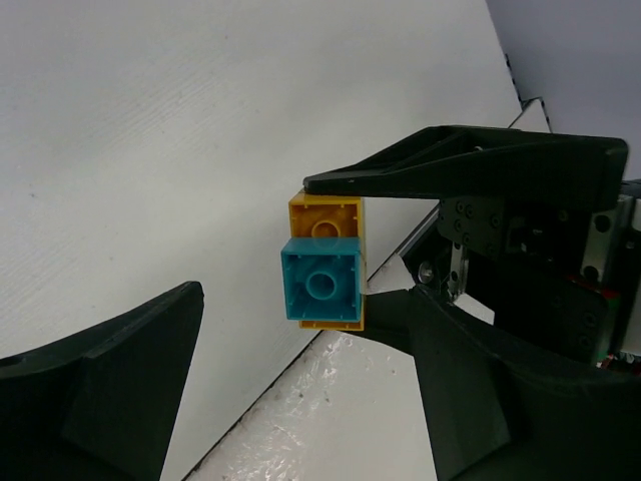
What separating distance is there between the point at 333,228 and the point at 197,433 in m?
0.279

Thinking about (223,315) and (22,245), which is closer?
(22,245)

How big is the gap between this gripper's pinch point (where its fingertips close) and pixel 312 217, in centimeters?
4.0

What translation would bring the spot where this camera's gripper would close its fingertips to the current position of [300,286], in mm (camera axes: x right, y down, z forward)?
(-1, 0, 19)

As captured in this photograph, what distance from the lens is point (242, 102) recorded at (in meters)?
0.357

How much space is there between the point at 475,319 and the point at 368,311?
103 millimetres

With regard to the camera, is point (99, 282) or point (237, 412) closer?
point (99, 282)

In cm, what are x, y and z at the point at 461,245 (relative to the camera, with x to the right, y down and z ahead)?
(7.7, -0.1, 20.8)

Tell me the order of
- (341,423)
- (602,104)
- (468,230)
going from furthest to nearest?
1. (602,104)
2. (341,423)
3. (468,230)

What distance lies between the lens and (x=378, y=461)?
0.484 metres

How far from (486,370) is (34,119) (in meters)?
0.324

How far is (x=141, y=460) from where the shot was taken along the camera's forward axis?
0.100 metres

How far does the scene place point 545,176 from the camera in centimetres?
13.5

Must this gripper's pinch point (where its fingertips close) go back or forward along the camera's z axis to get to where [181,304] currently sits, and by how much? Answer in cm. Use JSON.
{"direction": "back", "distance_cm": 2.2}

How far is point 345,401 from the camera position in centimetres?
44.7

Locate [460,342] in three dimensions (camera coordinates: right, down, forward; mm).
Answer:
(34, 23, 94)

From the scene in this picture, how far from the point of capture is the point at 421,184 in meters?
0.161

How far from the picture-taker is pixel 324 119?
40.7 centimetres

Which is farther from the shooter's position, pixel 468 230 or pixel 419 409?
pixel 419 409

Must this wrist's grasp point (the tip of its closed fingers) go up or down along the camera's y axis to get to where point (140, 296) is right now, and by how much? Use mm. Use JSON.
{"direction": "down", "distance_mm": 24}

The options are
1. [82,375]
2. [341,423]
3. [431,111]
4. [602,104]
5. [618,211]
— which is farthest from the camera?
[602,104]

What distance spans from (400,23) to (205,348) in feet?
1.372

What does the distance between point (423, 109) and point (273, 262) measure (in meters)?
0.275

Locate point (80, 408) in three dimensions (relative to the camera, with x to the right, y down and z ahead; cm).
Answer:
(-4.5, 3.1, 7.4)

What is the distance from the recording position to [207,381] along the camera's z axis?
358mm

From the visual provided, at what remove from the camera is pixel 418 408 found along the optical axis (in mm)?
518

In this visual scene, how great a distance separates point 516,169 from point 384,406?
0.409 m
